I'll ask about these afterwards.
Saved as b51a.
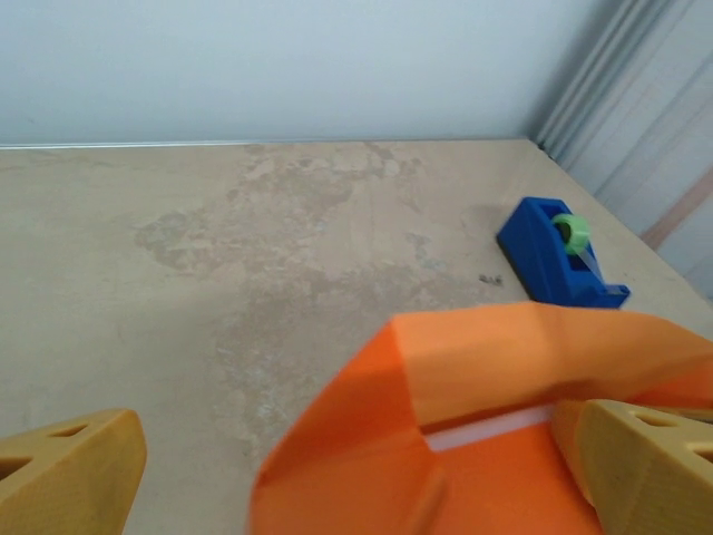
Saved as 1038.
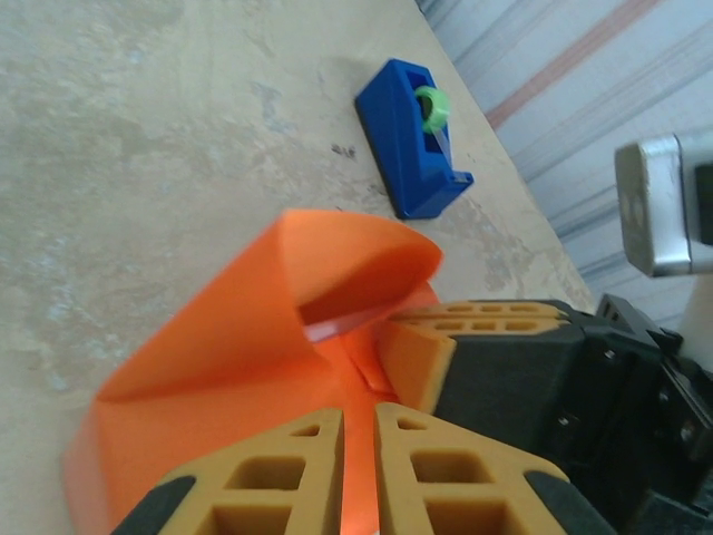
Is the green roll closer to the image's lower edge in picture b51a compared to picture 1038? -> Yes.
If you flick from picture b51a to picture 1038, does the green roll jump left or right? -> Left.
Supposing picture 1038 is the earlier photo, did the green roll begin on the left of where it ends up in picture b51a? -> Yes.
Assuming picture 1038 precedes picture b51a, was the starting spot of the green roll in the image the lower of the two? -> No.
